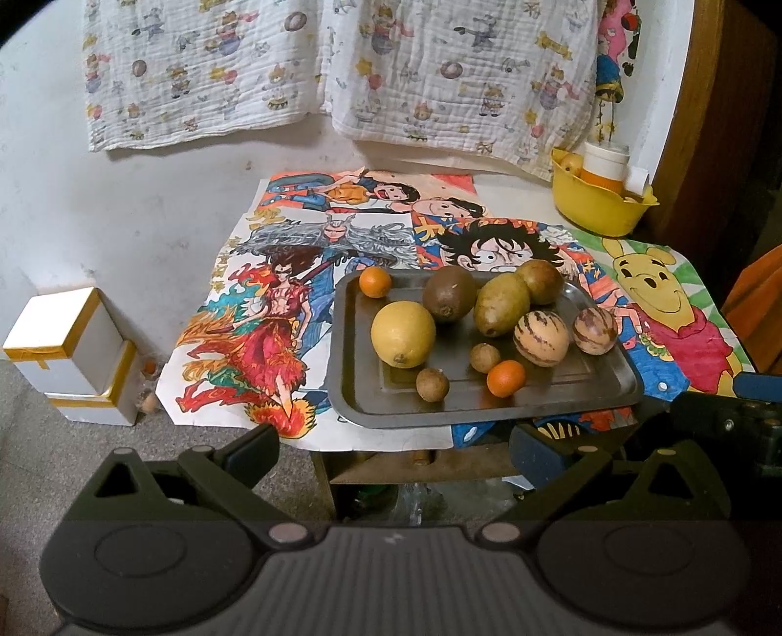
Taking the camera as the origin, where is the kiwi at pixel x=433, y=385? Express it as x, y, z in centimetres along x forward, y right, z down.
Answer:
(28.7, 3.1, 3.7)
